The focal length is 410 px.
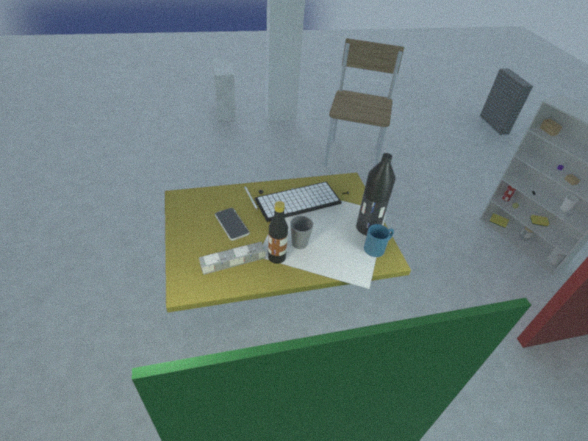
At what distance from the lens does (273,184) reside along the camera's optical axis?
159.3 centimetres

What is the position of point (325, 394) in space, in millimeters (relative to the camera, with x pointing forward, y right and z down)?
(929, 72, 399)

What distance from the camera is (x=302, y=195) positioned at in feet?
5.019

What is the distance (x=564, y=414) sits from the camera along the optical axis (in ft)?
6.308

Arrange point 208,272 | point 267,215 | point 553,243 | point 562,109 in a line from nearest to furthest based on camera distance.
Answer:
point 208,272
point 267,215
point 562,109
point 553,243

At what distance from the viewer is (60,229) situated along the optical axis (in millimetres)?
2556

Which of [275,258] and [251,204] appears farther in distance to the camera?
[251,204]

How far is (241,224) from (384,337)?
74.7cm

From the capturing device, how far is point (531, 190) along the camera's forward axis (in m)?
2.541

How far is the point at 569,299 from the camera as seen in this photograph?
185.2 cm

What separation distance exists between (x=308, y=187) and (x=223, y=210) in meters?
0.343

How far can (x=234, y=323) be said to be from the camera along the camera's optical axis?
85.01 inches

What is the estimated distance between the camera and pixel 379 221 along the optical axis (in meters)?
1.381

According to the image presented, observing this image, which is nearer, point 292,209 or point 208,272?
point 208,272

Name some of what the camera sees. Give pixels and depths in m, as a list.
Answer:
- phone [231,223]: 1.413 m
- cup [300,237]: 1.307 m
- mug [375,244]: 1.313 m
- keyboard [299,200]: 1.511 m

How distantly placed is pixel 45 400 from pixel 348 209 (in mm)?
1598

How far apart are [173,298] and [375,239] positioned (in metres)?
0.649

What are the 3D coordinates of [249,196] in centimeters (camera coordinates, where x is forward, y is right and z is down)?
(152.7, -16.8, -9.0)
